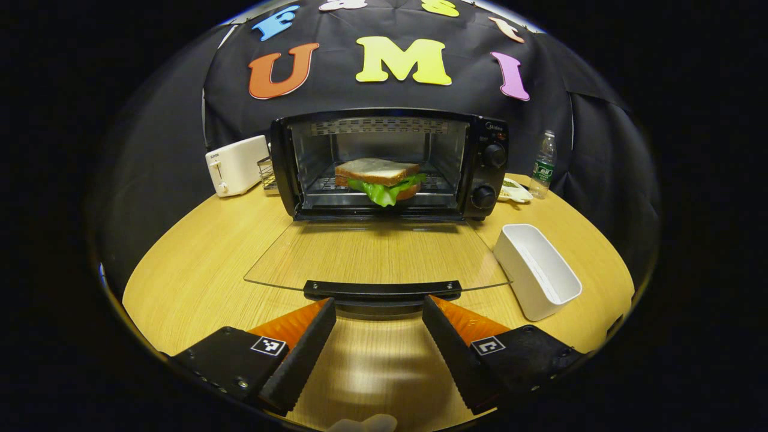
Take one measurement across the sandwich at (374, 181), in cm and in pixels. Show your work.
Physical span ≈ 13.2 cm
Edge pixels: (335, 176), (420, 188)
Span in pixels = √((420 - 335)² + (188 - 176)²) = 86 px
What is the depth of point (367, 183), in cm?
26.3
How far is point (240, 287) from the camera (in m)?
0.185
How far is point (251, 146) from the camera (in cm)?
41.5
